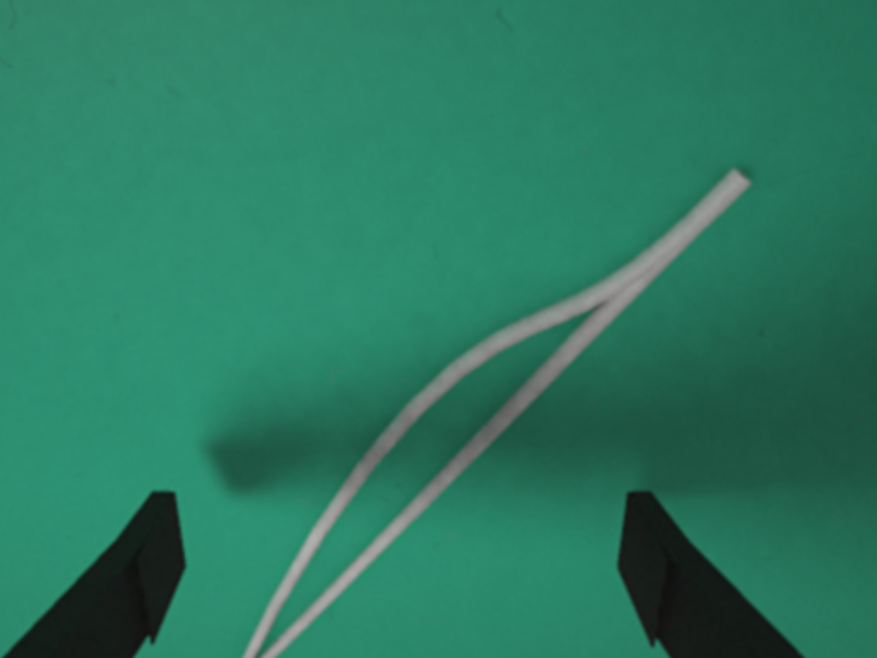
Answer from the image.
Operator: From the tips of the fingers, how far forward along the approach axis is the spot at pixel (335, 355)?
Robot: Estimated 0.3 in.
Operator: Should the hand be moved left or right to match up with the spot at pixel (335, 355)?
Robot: Left for the spot at pixel (335, 355).
